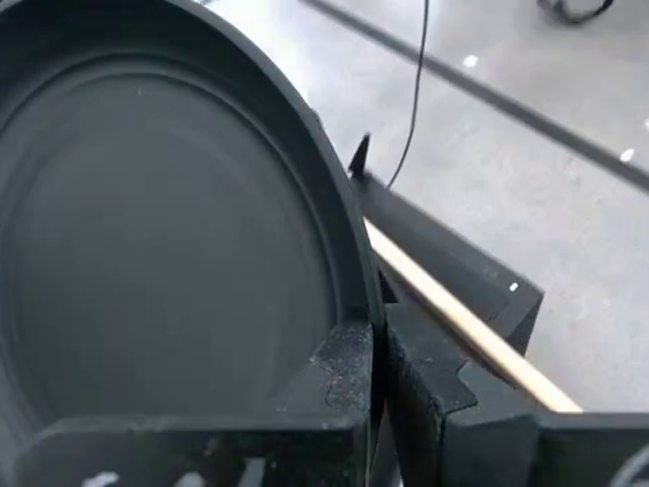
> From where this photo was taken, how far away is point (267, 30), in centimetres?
Depth: 221.9 centimetres.
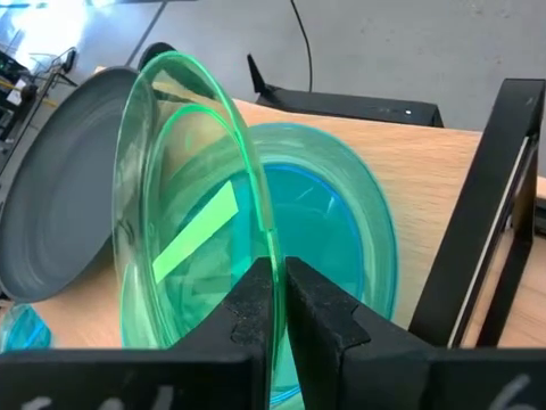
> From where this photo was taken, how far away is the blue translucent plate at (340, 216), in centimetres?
Depth: 16.0 centimetres.
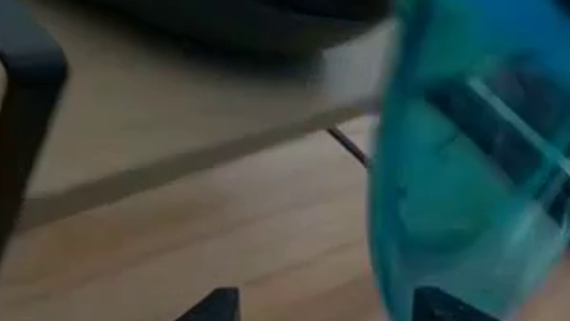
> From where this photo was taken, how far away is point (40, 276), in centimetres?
Depth: 28.3 centimetres.
